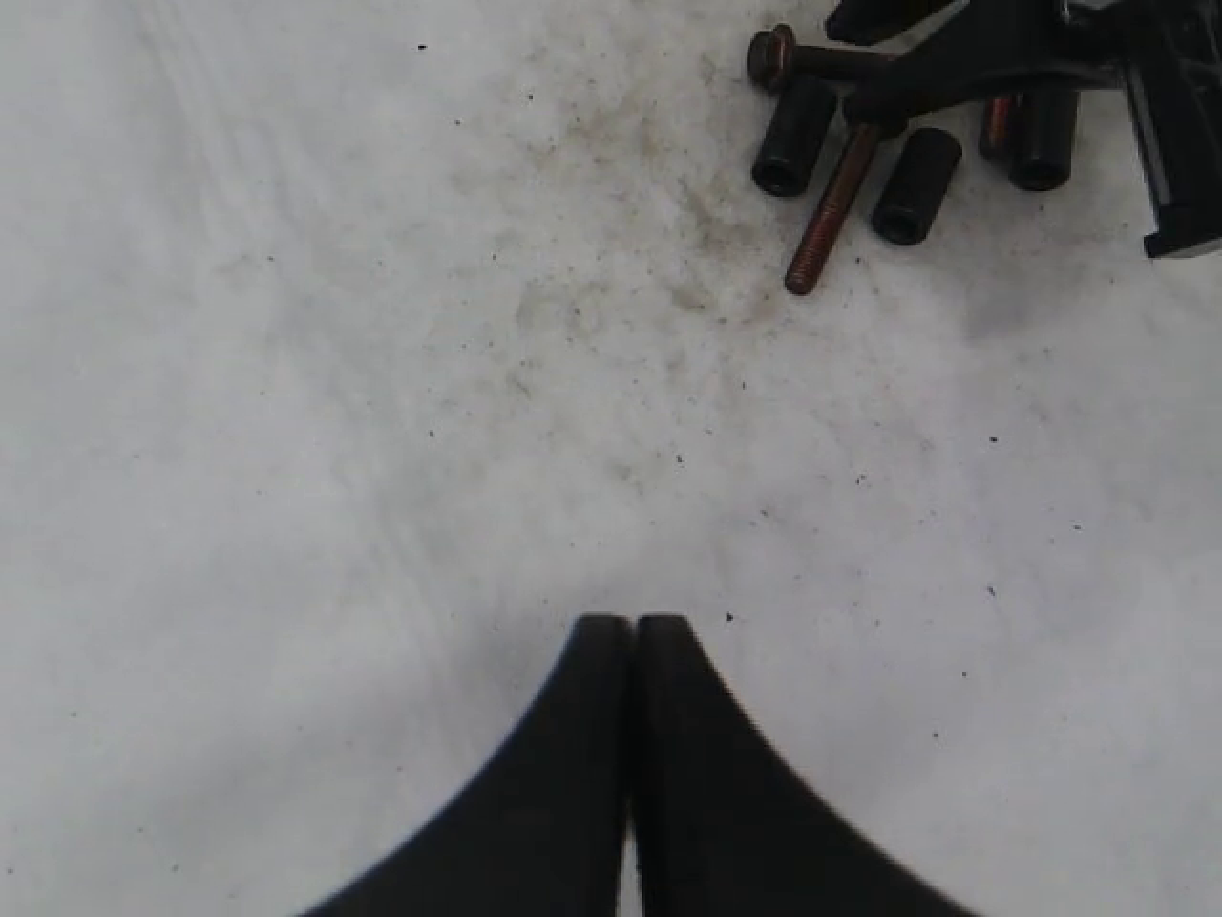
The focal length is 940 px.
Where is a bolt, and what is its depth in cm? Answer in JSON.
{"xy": [825, 228], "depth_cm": 28.9}
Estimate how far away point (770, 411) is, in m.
0.276
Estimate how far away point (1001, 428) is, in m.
0.289
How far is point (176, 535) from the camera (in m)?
0.235
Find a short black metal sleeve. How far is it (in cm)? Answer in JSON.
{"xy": [909, 201], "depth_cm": 28.9}
